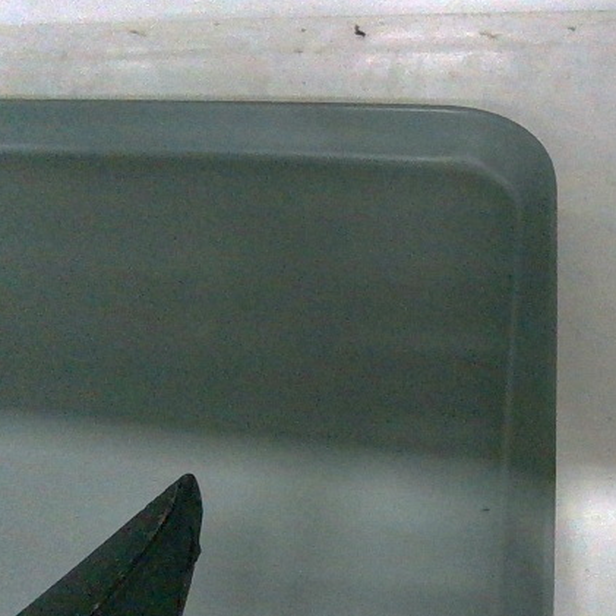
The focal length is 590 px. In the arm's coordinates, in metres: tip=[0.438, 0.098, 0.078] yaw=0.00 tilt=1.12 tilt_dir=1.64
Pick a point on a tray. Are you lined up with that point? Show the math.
Tray: pixel (228, 331)
Going straight down, the gripper lands at: (445, 540)
Gap right in the image ≈ -0.060 m
Gap up in the image ≈ 0.061 m
Image right, in the arm's axes = (cos(yaw), sin(yaw)) = (cos(0.00), sin(0.00)) = (1.000, 0.000)
Image up, in the arm's axes = (-sin(yaw), cos(yaw)) = (0.000, 1.000)
Move = gap right × image right + gap up × image up = -0.060 × (1.000, 0.000) + 0.061 × (0.000, 1.000) = (-0.060, 0.061) m
Target = tip + move = (0.438, 0.098) + (-0.060, 0.061) = (0.378, 0.159) m
Distance to move = √((-0.060)² + 0.061²) = 0.086 m
Lined up (within 0.02 m)? 0.086 ≥ 0.02, so no
